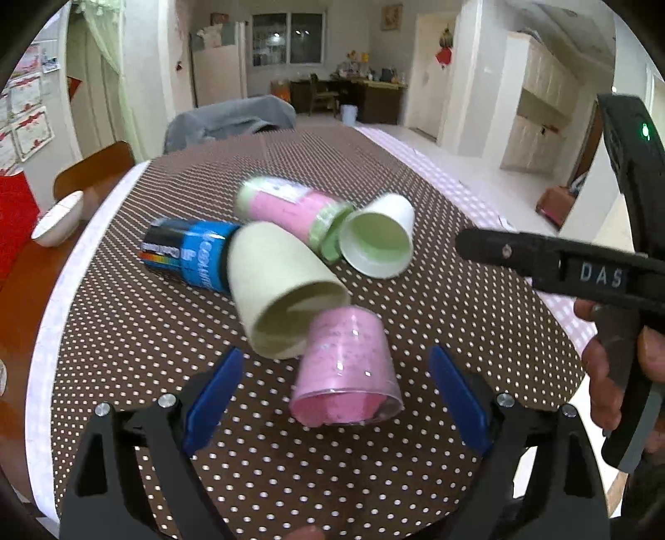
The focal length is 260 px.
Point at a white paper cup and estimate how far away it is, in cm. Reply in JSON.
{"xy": [377, 235], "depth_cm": 25.4}
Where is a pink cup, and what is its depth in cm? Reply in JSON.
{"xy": [347, 381], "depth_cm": 11.8}
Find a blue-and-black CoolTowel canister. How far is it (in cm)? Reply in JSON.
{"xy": [188, 250], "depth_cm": 19.7}
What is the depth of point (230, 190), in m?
0.384
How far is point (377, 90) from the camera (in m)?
3.050
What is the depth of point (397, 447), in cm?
15.1
